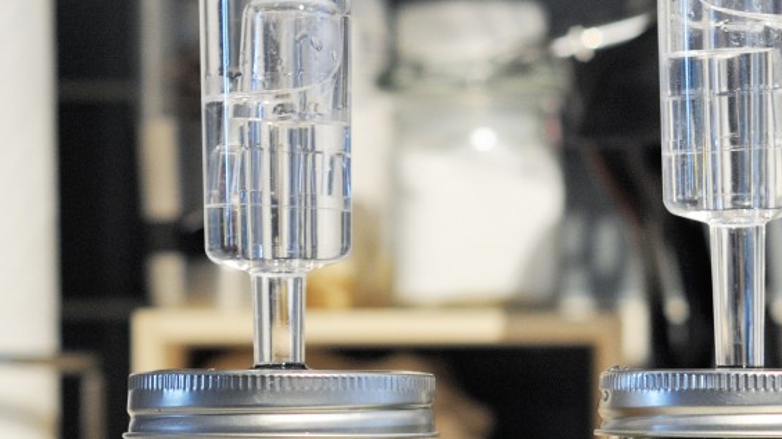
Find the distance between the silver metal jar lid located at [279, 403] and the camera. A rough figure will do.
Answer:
63 cm
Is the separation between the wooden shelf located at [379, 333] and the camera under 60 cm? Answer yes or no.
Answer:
no
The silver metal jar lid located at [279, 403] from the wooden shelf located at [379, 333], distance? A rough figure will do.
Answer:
29 cm
